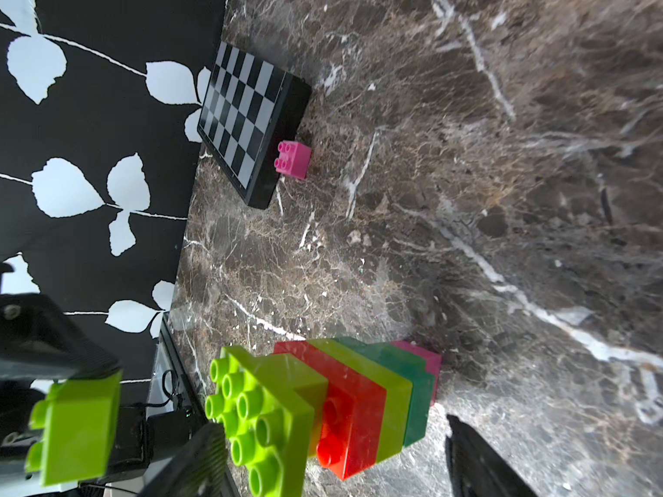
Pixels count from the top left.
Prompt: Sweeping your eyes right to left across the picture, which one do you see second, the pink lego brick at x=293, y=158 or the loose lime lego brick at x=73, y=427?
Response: The loose lime lego brick

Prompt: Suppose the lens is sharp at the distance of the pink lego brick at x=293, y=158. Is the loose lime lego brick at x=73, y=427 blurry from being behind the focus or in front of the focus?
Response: In front of the focus

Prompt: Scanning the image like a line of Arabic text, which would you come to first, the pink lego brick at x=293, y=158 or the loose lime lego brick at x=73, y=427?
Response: The pink lego brick

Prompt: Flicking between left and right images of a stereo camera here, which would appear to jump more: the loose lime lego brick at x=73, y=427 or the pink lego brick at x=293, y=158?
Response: The loose lime lego brick

